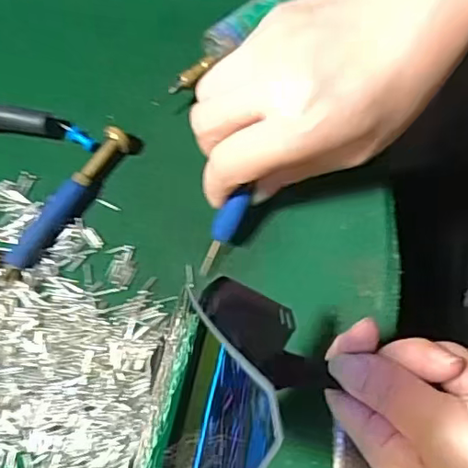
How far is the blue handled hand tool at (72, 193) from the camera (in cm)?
28.4
